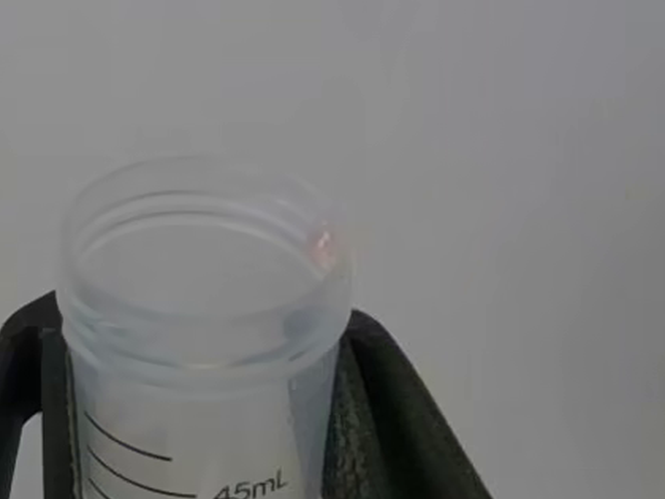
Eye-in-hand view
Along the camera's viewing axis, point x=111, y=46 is 32.7 centimeters out.
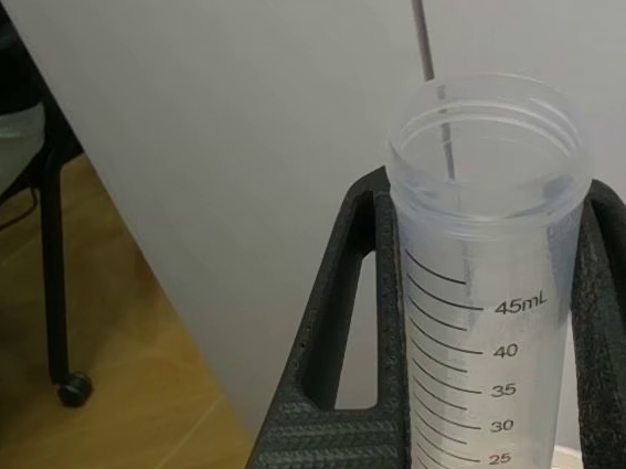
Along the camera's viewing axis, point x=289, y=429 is 7.9 centimeters out.
